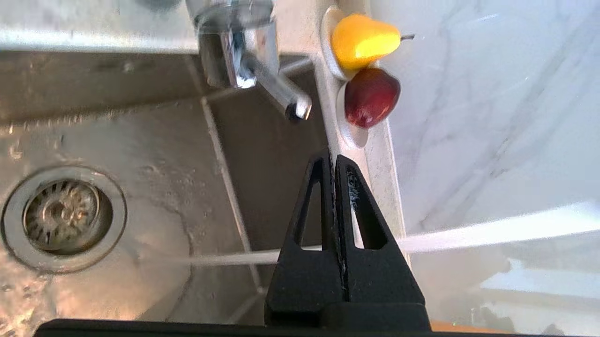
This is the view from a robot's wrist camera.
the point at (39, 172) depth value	29.9 centimeters
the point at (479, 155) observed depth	48.6 centimeters
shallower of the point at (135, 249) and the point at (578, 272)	the point at (135, 249)
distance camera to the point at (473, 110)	47.2 centimeters
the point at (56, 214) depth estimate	30.8 centimeters
